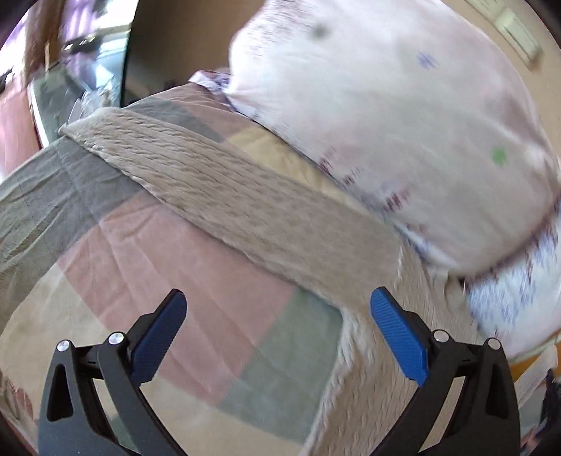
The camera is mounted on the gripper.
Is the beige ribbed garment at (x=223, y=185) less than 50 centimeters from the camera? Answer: Yep
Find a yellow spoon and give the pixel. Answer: No yellow spoon in this image
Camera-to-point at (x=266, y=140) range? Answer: 28.2 centimeters
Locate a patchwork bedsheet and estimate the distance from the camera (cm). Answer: (x=143, y=246), 15.3 centimeters
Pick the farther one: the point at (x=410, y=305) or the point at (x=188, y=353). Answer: The point at (x=410, y=305)
